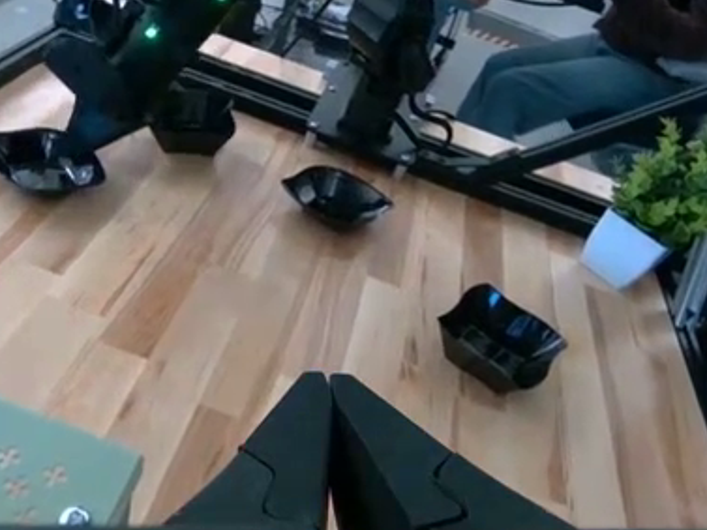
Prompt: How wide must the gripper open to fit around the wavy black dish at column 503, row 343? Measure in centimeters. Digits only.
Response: 8.7

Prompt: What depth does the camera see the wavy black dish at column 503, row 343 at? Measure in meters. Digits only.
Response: 0.487

